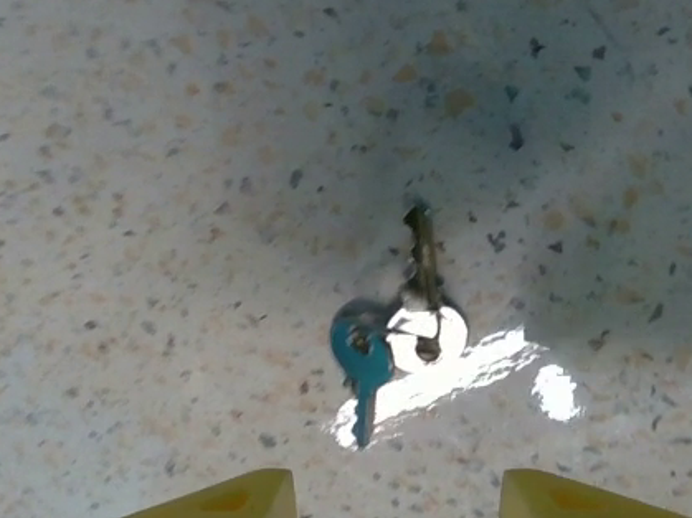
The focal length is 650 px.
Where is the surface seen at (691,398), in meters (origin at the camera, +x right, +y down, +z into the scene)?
(0.056, 0.023, 0.102)

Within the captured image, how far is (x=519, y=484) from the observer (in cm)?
8.2

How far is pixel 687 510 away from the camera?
0.111 metres

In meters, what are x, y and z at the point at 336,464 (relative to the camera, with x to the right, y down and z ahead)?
(-0.002, 0.042, 0.132)

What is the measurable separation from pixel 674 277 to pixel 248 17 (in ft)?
0.249

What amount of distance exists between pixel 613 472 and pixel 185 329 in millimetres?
85

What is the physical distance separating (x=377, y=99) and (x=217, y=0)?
0.029 metres

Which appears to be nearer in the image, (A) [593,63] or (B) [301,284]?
(A) [593,63]

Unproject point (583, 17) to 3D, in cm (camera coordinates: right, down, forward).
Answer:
(3.2, -3.2, 8.4)

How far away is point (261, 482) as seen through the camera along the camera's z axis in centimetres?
8.5

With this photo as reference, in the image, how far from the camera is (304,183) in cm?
10.8

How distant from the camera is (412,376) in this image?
117 millimetres

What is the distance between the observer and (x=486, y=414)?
11.6 cm

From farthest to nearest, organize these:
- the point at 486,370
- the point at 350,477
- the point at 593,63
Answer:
the point at 350,477, the point at 486,370, the point at 593,63

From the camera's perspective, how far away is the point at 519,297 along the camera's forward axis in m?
0.104

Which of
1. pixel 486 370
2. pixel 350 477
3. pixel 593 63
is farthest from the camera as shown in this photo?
pixel 350 477

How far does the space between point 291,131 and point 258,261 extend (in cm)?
2.6

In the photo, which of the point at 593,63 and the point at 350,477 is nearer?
the point at 593,63

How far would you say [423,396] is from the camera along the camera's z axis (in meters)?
0.119

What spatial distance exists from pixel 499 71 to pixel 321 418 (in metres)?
0.074

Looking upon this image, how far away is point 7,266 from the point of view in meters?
0.138

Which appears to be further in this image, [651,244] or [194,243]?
[194,243]
